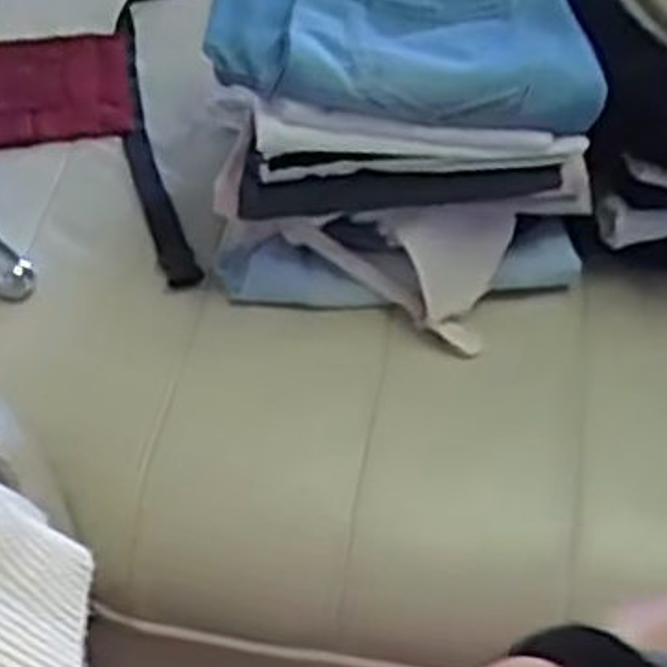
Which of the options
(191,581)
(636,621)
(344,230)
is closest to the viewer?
(636,621)

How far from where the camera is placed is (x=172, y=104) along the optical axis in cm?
113.5

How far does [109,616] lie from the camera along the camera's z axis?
855mm

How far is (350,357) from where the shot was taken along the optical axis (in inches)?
36.34

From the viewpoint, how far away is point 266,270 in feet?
3.110

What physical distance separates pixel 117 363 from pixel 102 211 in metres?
0.171

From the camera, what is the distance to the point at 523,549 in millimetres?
851

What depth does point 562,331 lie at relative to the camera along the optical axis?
3.001 ft

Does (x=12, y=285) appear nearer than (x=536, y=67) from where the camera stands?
No

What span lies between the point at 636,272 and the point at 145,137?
18.20 inches

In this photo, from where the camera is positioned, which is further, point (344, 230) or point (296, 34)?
point (344, 230)

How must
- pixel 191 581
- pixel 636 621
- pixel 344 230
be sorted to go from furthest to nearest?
pixel 344 230
pixel 191 581
pixel 636 621

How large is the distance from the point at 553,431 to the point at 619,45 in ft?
0.946

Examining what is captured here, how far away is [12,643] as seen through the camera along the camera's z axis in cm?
51.9

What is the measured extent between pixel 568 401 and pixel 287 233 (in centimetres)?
25.1

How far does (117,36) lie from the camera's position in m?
1.205

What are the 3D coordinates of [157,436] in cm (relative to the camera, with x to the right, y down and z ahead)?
(-13.4, 7.9, 89.5)

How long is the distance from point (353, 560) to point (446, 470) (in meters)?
0.095

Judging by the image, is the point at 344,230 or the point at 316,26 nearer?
the point at 316,26

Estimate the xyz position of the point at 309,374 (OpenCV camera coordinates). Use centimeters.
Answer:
(-1.9, 3.2, 91.7)

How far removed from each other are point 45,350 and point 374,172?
296 millimetres

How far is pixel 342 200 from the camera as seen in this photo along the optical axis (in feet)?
2.919

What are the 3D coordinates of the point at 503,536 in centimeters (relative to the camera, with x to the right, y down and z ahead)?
(12.1, 14.6, 85.6)
